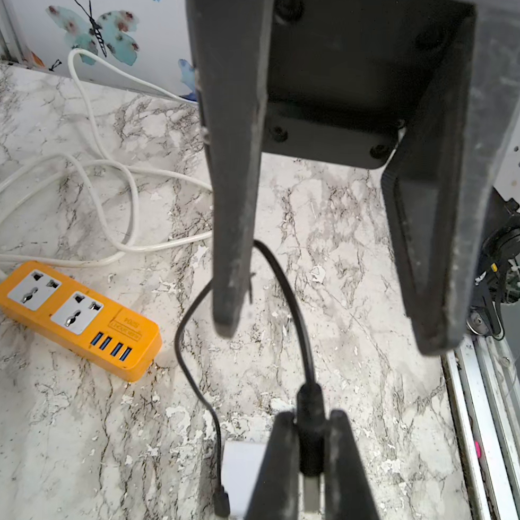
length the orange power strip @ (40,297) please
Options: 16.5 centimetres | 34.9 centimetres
16.5 centimetres

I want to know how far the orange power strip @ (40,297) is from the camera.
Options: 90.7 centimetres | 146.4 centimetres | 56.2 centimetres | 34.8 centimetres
34.8 centimetres

